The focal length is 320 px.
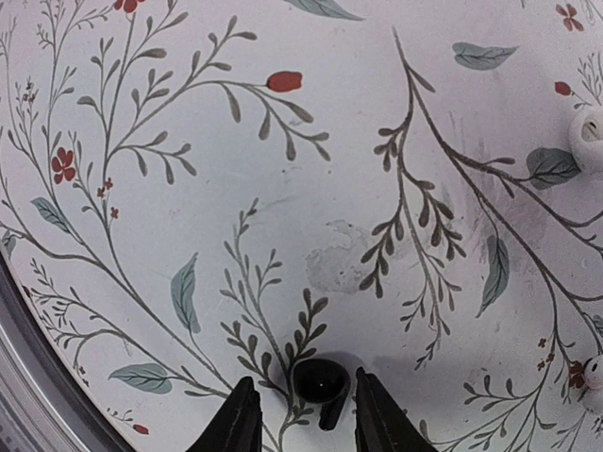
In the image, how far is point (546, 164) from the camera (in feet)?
0.283

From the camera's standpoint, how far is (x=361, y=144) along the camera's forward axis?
9.3 cm

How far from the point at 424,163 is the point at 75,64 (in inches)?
5.67

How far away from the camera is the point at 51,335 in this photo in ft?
0.379

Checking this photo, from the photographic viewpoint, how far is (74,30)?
101mm

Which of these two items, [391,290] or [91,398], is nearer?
[391,290]

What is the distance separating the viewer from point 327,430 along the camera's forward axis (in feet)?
0.341

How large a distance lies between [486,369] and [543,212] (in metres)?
0.059

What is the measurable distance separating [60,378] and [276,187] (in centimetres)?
15.5

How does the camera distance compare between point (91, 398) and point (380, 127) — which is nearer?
point (380, 127)

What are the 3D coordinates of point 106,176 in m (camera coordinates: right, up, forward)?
(-0.073, 0.018, 0.104)

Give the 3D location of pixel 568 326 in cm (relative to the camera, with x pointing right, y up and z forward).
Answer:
(10.2, -3.9, 9.0)

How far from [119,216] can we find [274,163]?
0.061 m

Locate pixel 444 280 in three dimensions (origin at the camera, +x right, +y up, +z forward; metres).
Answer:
(0.045, -0.017, 0.094)

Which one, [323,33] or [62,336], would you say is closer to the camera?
[323,33]

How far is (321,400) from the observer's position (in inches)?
3.93

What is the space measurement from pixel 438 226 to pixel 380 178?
0.023 metres

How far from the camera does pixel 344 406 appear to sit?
10.2 centimetres

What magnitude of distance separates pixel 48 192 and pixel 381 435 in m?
0.150

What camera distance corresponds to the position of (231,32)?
0.310 feet

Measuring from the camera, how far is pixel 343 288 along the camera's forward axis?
9.8cm
